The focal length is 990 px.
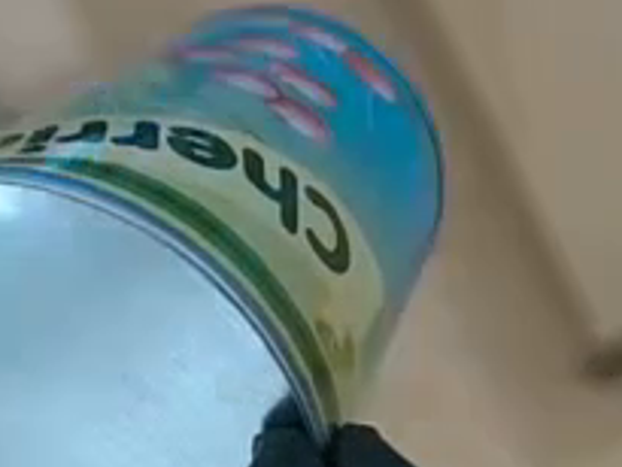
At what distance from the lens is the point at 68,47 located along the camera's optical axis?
455 millimetres

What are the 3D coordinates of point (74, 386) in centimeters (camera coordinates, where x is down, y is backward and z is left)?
(2.0, -12.2, 3.0)

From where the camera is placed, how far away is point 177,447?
12.2cm

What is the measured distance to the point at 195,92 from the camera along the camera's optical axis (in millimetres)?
140

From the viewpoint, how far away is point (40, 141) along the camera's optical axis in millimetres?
116

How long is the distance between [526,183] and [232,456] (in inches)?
10.28

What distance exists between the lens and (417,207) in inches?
6.46

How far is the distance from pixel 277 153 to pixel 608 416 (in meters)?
0.288

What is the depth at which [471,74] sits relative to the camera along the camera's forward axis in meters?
0.378

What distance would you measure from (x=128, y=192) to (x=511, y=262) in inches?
12.26

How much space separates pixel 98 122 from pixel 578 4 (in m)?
0.292

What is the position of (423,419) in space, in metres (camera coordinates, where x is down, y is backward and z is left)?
(0.074, -0.391, -0.044)

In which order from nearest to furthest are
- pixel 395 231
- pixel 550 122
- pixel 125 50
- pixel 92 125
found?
pixel 92 125
pixel 395 231
pixel 550 122
pixel 125 50

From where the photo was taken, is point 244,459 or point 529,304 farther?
point 529,304

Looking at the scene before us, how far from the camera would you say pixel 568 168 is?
0.362 m

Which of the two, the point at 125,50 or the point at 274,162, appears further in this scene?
the point at 125,50

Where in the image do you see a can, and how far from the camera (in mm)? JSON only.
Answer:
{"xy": [125, 398], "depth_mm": 122}

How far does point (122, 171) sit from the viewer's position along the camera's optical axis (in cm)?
10.9
